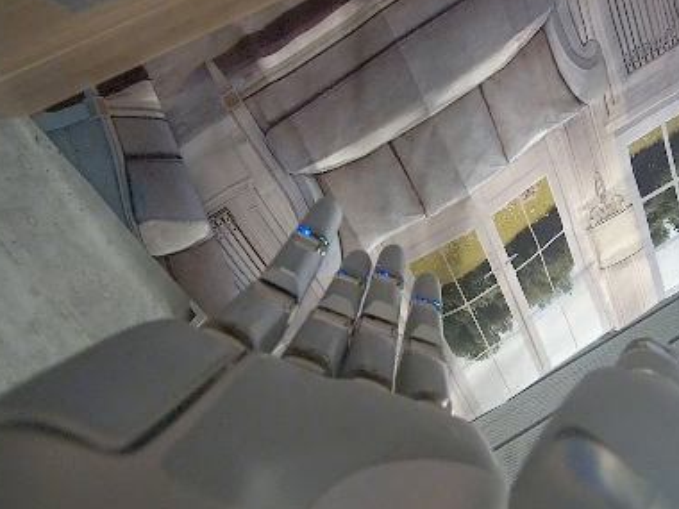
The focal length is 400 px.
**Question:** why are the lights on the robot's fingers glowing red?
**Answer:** They aren't red, the lights on the fingers are glowing blue.

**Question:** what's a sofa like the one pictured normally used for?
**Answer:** It's normally used for sitting or lounging on.

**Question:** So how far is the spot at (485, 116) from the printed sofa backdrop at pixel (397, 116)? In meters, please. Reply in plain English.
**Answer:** I get 0.162 m.

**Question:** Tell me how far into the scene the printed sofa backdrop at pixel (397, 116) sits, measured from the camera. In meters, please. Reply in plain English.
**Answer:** The camera is 0.723 m from the printed sofa backdrop at pixel (397, 116).

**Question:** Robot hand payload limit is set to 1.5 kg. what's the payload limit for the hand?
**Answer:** 1.5 kg

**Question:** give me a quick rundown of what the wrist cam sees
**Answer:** A grey robot hand with small blue lights on its fingers is in the foreground. Behind it is a printed picture of a living room with a sofa, an armchair and paned windows or glass doors. There's a plain grey surface on the left and a wood-coloured strip at the top left.

